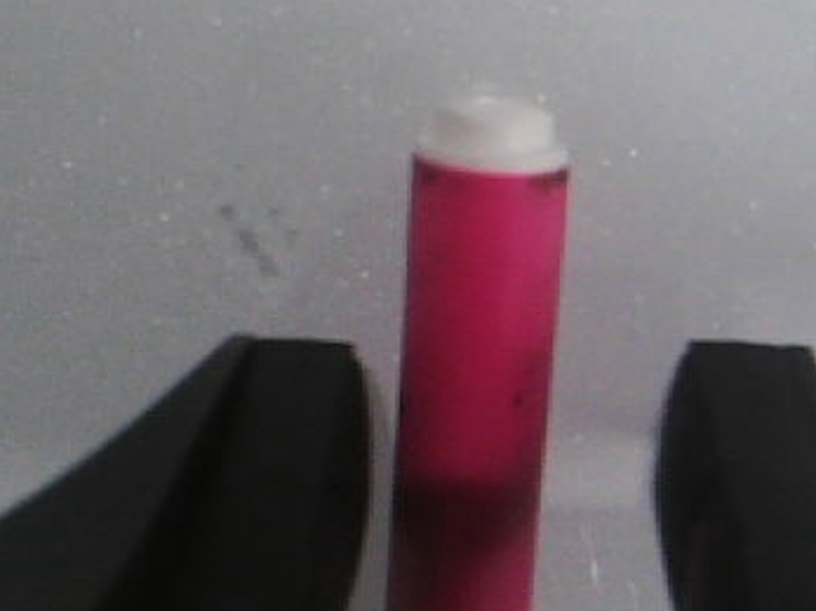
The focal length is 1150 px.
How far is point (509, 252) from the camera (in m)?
0.115
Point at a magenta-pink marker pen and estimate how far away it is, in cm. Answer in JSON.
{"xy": [487, 168], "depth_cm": 11.4}
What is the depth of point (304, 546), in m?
0.085
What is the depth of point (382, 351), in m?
0.130
